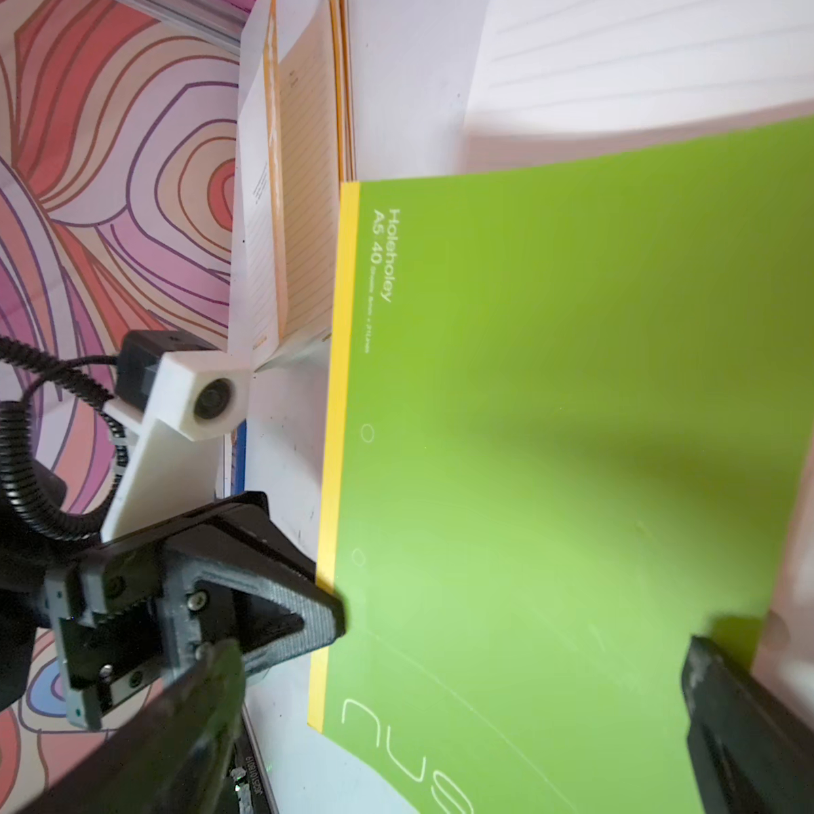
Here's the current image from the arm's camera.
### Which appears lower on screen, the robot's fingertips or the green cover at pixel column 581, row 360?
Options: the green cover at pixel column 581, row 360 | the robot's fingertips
the robot's fingertips

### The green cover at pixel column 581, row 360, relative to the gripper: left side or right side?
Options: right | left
right

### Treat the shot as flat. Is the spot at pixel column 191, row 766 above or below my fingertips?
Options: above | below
below

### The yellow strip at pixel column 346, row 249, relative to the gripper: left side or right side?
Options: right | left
left

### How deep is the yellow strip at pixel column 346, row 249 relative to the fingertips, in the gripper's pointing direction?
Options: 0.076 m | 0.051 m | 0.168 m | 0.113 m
0.113 m

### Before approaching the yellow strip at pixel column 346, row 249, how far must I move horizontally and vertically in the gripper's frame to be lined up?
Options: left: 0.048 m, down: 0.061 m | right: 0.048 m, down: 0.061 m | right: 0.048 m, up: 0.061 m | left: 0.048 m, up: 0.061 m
left: 0.048 m, up: 0.061 m

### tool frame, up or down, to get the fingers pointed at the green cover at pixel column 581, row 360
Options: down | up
up

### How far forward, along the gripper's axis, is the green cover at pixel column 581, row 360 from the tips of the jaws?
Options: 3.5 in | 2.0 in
2.0 in

